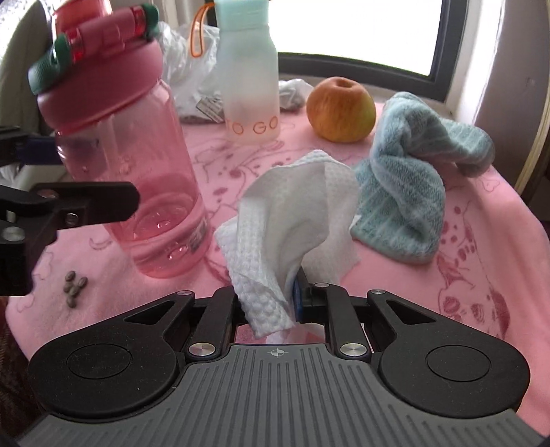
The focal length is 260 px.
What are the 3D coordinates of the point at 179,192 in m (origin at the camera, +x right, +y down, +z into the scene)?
(-0.054, -0.016, 0.129)

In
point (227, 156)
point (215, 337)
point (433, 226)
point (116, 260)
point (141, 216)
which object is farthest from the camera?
point (227, 156)

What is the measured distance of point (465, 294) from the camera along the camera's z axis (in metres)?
0.143

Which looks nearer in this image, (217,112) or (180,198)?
(180,198)

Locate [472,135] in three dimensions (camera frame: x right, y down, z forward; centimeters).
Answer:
(19.4, -8.7, 19.5)

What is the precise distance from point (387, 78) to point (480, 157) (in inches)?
10.86

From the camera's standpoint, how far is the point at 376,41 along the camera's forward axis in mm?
359

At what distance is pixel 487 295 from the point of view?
5.50 inches

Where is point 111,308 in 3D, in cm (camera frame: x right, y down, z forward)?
(-12.4, 6.4, 15.0)

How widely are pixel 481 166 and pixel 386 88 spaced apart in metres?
0.274

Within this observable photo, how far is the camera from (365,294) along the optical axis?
15.3 centimetres

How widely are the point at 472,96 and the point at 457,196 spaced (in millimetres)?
220

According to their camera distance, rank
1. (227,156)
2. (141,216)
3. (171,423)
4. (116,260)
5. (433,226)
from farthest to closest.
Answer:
(227,156)
(116,260)
(433,226)
(141,216)
(171,423)

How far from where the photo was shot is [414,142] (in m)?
0.181

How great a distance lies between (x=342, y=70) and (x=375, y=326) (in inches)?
17.93

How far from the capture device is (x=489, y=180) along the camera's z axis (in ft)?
0.740

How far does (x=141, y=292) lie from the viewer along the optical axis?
0.159 m

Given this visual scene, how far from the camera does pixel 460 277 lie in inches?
6.03

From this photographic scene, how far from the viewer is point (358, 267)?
166mm

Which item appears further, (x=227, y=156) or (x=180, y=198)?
(x=227, y=156)

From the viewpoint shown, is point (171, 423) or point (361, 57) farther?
point (361, 57)

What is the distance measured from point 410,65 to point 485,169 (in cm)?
29.7

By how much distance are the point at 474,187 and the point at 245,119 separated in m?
0.256
